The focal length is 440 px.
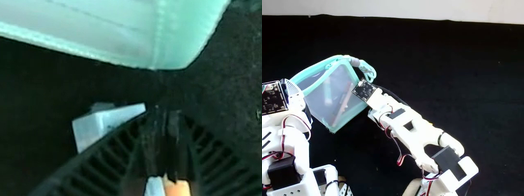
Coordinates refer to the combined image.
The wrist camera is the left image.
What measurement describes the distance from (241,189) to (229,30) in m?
0.073

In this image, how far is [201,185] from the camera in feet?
0.333

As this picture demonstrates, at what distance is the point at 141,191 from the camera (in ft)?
0.406

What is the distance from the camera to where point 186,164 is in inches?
4.71

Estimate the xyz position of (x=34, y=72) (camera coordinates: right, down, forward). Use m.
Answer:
(-0.032, -0.009, 0.149)

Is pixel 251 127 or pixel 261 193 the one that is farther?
pixel 251 127

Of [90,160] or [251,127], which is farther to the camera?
[251,127]

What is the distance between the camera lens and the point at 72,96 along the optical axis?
5.88 inches

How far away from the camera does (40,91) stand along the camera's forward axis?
0.487 ft

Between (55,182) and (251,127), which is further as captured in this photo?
(251,127)

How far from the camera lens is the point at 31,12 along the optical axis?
5.68 inches

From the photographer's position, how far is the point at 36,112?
14.8cm

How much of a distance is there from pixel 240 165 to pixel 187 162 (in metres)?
0.018

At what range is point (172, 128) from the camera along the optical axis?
0.428 feet

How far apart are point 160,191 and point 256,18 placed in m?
0.072

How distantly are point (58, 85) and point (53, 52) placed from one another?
0.036 feet

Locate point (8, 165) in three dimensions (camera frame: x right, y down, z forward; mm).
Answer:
(-38, 21, 147)

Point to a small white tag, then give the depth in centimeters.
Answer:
(104, 122), 13.8 centimeters
